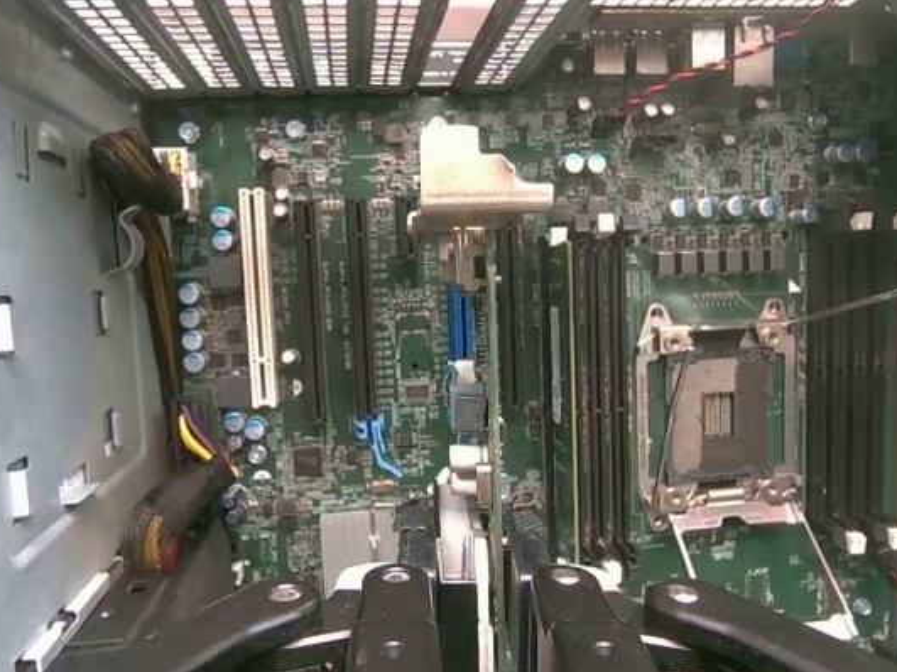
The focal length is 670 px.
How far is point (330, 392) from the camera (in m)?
0.278
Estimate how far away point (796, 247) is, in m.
0.298
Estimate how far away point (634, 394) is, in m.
0.293
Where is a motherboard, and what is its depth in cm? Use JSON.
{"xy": [634, 333], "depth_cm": 29.2}
